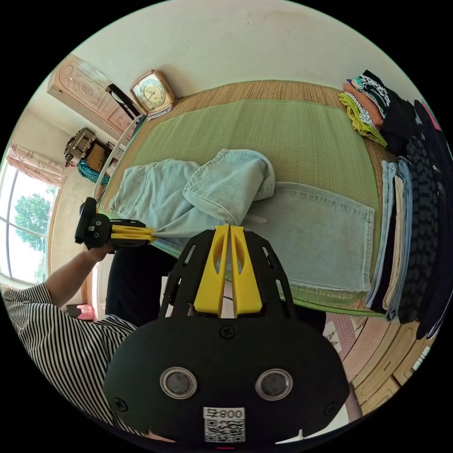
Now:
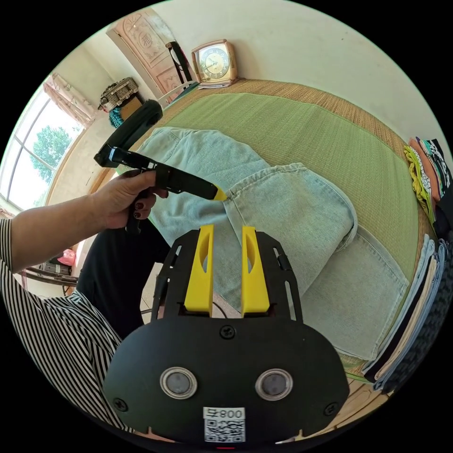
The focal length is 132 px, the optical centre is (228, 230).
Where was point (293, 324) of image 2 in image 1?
on the gripper
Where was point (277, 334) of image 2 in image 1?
on the gripper
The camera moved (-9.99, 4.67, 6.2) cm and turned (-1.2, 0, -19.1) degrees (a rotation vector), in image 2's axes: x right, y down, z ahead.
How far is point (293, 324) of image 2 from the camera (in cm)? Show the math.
In image 1: it moves with the camera, so can't triangulate
Depth ≈ 4.6 cm
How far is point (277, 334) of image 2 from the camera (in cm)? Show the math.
In image 1: it moves with the camera, so can't triangulate
Depth ≈ 4.3 cm
